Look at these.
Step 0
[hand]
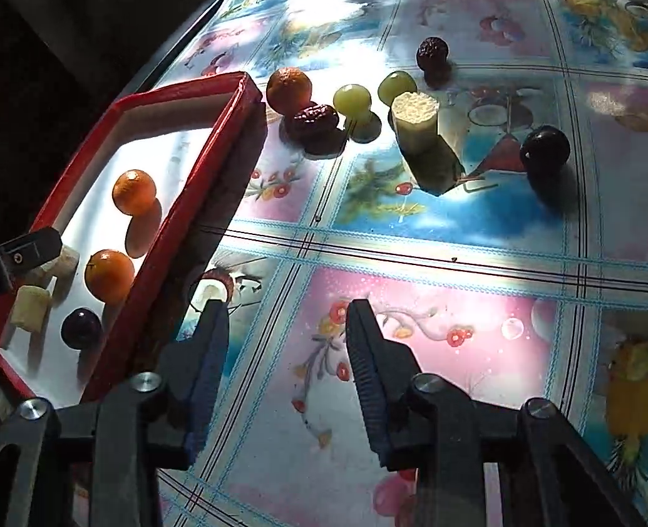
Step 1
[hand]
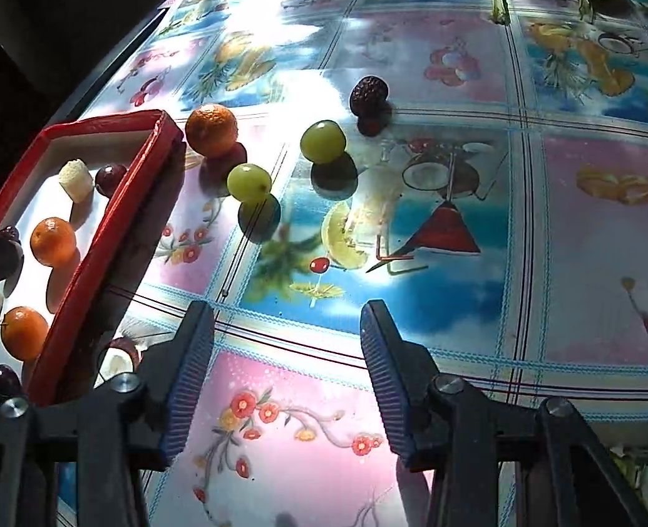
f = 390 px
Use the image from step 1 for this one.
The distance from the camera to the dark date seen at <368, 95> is 8 inches.
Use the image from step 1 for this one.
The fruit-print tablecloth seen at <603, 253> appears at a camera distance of 6 inches.
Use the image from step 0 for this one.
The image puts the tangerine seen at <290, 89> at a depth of 10 inches.
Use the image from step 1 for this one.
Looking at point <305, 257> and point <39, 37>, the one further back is point <39, 37>.
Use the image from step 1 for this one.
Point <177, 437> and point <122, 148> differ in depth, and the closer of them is point <177, 437>.
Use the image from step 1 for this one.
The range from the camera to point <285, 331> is 7 inches.
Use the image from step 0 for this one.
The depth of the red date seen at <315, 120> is 9 inches.
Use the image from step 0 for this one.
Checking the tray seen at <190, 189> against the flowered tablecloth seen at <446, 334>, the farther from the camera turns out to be the tray.
